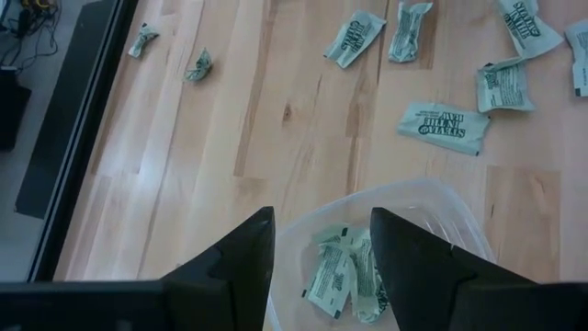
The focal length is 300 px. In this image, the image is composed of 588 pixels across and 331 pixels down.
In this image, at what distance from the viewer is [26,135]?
2057mm

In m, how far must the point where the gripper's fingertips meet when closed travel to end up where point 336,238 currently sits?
0.14

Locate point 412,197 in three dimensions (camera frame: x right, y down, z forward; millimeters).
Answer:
(90, 22, 231)

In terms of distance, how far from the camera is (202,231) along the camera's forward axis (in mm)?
297

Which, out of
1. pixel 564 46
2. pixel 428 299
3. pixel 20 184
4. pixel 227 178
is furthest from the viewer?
pixel 20 184

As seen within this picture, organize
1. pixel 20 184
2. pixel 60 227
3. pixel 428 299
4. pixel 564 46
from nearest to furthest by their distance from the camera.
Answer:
pixel 428 299
pixel 564 46
pixel 60 227
pixel 20 184

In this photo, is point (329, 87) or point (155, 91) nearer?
point (329, 87)

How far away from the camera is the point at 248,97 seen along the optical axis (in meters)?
0.31

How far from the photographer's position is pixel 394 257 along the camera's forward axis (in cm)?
8.5

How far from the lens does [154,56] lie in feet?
1.27

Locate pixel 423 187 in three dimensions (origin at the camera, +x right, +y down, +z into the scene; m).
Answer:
(0.098, 0.014, 0.230)

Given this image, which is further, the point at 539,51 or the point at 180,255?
the point at 180,255

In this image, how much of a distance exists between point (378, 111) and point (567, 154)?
5.26 inches

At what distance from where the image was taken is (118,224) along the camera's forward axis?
1.121 feet

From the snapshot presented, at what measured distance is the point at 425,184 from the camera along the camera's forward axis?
0.23 m

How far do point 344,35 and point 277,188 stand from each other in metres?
0.15

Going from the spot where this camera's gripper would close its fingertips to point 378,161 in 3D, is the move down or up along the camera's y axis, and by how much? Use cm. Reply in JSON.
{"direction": "up", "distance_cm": 2.5}

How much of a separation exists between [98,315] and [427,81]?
0.875ft

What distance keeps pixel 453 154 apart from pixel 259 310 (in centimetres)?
20.1

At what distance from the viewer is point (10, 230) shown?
1872mm

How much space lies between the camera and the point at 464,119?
0.23 meters

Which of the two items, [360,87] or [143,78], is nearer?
[360,87]

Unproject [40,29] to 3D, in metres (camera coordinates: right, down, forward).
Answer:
(-2.045, -1.108, 2.355)

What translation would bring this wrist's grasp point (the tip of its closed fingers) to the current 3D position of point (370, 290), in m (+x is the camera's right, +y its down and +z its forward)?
(0.043, 0.068, 0.102)

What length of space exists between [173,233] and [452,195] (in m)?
0.27

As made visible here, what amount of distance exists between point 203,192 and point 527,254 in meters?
0.28

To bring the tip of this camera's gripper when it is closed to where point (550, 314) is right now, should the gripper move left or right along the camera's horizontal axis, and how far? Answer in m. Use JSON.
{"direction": "right", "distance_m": 0.024}
